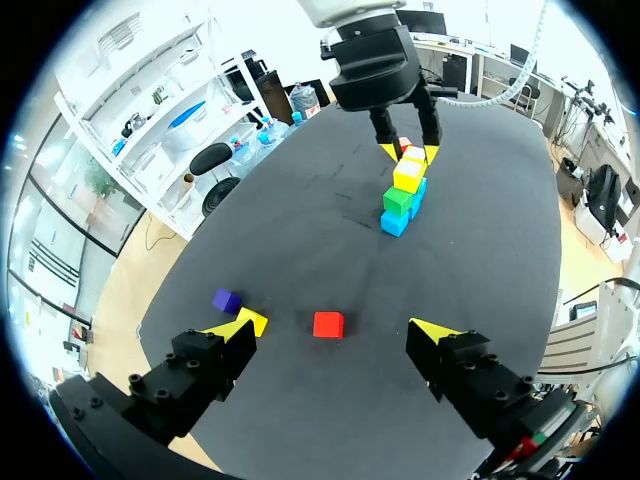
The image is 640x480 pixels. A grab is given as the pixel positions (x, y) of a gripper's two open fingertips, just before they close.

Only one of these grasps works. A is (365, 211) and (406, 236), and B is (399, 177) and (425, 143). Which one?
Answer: B

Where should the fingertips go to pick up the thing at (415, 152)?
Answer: [[390, 177], [426, 191]]

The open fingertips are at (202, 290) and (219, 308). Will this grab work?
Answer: No

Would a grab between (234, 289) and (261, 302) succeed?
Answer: No

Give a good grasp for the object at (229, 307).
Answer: [[218, 318], [244, 286]]

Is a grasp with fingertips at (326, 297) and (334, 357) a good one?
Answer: Yes

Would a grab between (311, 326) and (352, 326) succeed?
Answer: Yes

